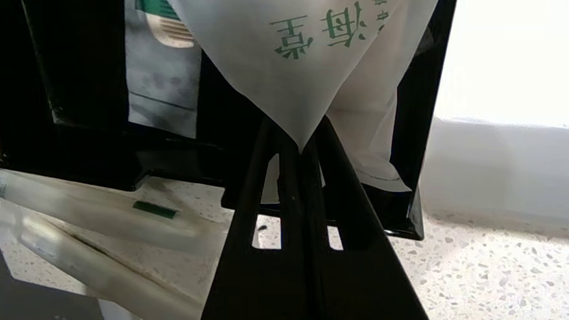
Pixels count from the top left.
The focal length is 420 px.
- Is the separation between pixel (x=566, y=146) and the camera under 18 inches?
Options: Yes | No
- Yes
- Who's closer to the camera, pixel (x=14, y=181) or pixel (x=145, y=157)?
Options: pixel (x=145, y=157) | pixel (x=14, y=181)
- pixel (x=145, y=157)
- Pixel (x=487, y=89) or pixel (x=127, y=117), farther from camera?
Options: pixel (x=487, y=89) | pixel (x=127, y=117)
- pixel (x=487, y=89)
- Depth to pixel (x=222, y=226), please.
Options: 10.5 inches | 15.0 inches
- 10.5 inches
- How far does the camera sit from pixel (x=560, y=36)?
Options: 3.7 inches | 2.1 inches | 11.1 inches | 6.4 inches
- 11.1 inches
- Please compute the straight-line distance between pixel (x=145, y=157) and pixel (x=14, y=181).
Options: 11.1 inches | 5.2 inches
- 5.2 inches
